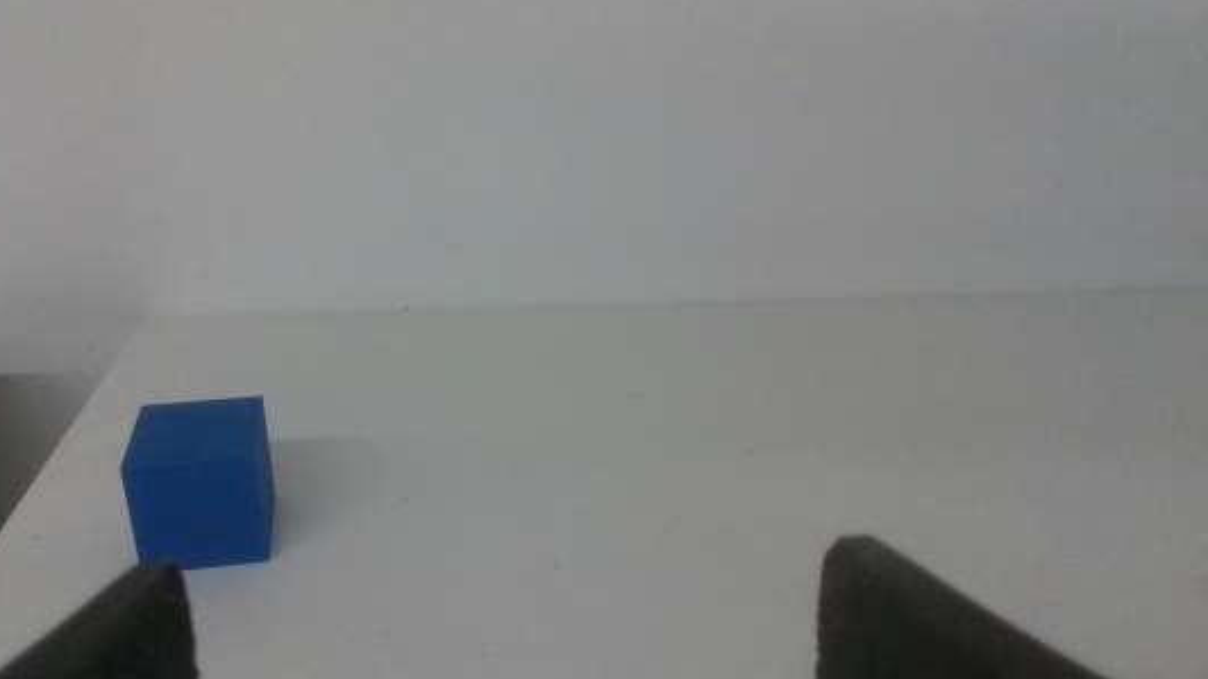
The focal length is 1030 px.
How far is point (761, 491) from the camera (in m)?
0.461
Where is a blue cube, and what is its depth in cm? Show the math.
Pixel: (196, 462)
Edge pixels: (189, 403), (206, 566)
Size in the image = sqrt((206 - 189)^2 + (566 - 403)^2) = 164 px
Real size ≈ 6.8 cm
Distance = focal length * real size / size in the image = 1030 * 6.8 / 164 = 42.7 cm
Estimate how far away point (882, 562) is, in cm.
10.7
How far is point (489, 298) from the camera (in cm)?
65.5
